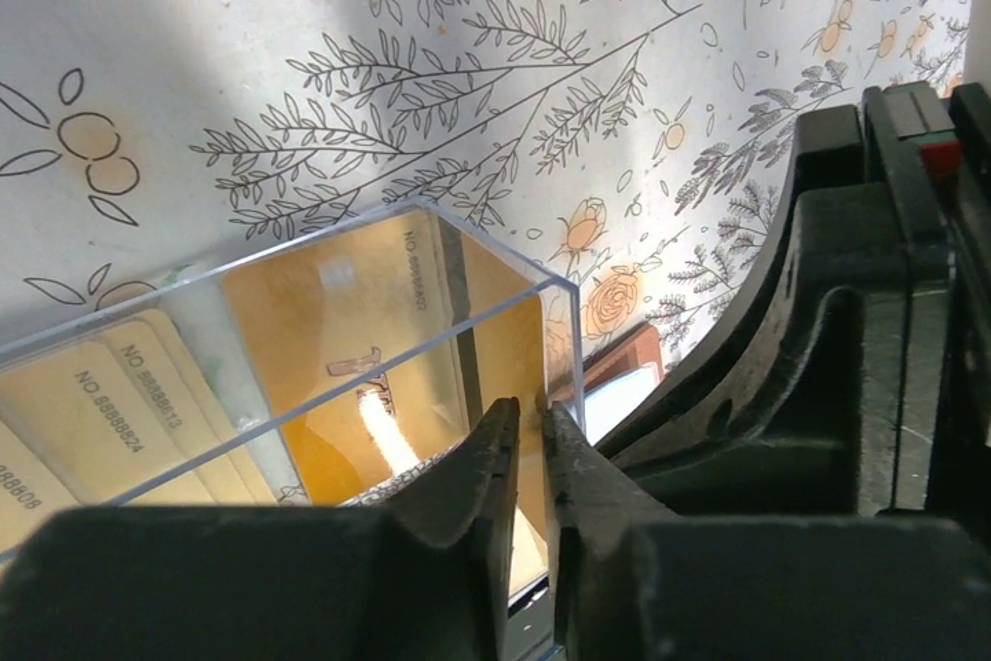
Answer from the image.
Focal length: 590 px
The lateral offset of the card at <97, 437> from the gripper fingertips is 98 mm left.
